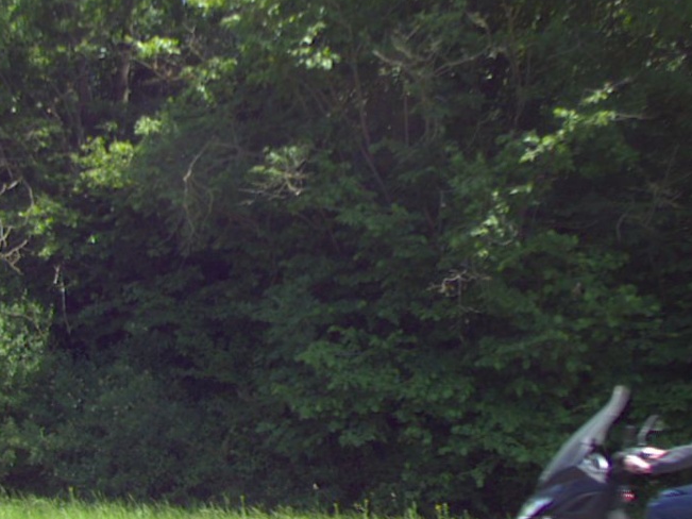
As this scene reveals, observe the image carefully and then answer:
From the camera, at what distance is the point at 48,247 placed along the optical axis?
1592 centimetres

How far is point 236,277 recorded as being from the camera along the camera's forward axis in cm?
1814

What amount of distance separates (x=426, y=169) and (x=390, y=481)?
3.89 m

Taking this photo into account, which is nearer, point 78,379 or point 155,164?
point 155,164

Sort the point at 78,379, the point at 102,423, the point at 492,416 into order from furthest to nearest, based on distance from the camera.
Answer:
1. the point at 78,379
2. the point at 102,423
3. the point at 492,416

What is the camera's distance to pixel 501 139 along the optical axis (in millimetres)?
12155

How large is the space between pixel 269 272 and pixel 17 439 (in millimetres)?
4171

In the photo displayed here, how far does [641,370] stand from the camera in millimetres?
13552

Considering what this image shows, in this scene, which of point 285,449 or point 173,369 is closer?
point 285,449

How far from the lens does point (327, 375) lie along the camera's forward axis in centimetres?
1361

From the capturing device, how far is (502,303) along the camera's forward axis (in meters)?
13.0

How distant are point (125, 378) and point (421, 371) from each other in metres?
4.33

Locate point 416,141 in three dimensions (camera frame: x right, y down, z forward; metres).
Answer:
(0.87, -1.53, 15.23)

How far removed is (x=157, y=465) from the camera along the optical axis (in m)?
13.6

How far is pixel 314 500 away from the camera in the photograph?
1285 cm

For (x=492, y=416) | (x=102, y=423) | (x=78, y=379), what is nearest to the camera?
(x=492, y=416)

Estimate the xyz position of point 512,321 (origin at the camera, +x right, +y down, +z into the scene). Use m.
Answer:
(1.95, 0.75, 13.63)

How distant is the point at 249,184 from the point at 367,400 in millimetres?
3549

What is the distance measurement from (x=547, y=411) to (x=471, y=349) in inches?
45.1

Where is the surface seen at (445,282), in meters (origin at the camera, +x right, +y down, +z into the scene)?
(1.18, 0.29, 13.75)

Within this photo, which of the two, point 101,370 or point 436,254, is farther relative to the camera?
point 101,370

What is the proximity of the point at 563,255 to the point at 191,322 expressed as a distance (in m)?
5.13

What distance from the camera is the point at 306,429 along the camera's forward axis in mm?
12926
